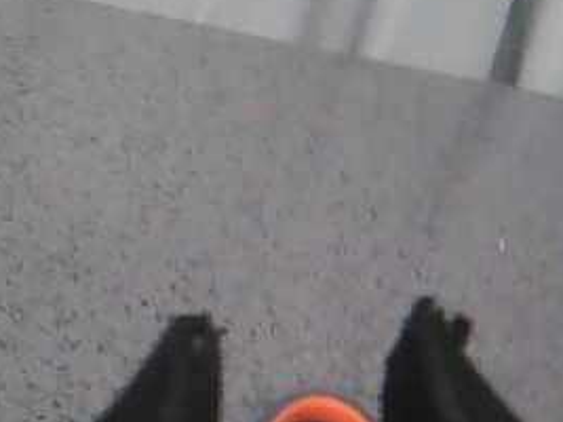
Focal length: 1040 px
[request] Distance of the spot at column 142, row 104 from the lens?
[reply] Depth: 510 mm.
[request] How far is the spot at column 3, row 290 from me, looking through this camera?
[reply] 371 mm from the camera.
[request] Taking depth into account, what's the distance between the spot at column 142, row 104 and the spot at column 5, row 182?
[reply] About 104 mm, straight-line.
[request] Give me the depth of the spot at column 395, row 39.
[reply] Somewhere near 636 mm.
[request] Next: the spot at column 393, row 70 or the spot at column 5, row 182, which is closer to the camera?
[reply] The spot at column 5, row 182 is nearer.
